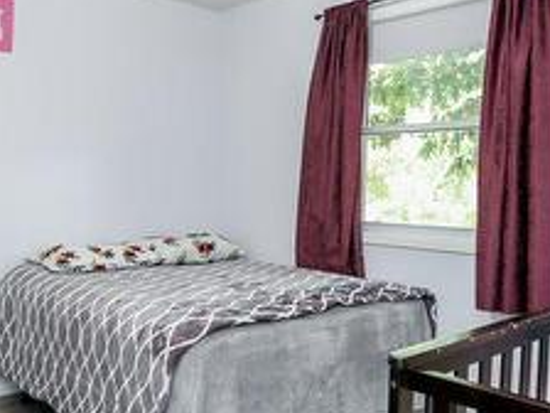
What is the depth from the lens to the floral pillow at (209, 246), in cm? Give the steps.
Edges: (182, 259), (244, 253)
True size across the view ≈ 38.2 cm
Size in the image = √((244 - 182)² + (259 - 253)²) = 62 px
Focal length ≈ 580 px
Depth = focal length × true size / size in the image = 580 × 38.2 / 62 = 357.4 cm
